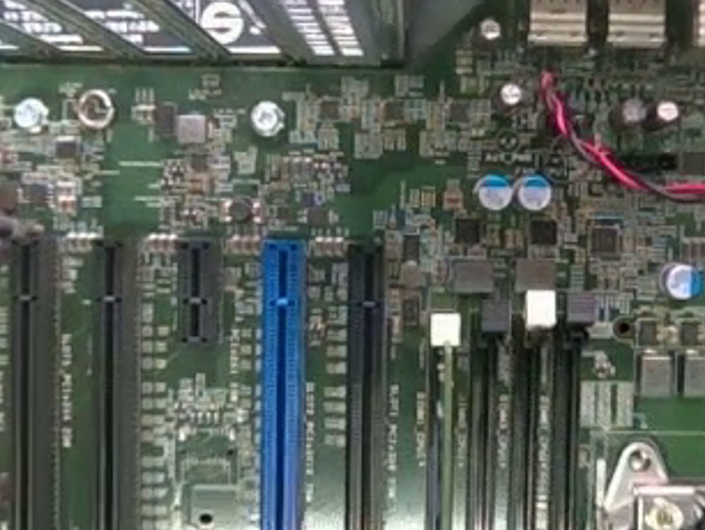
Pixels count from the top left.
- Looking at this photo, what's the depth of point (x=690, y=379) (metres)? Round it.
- 0.21 metres
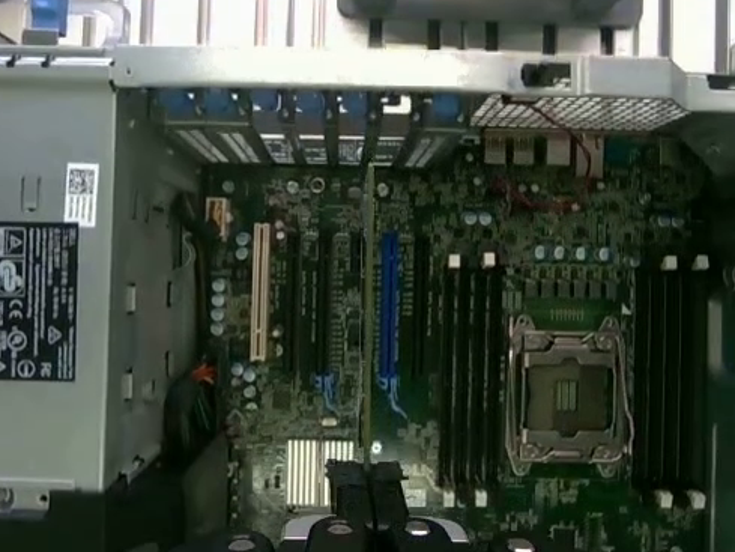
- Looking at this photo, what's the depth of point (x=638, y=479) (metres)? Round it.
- 0.39 metres
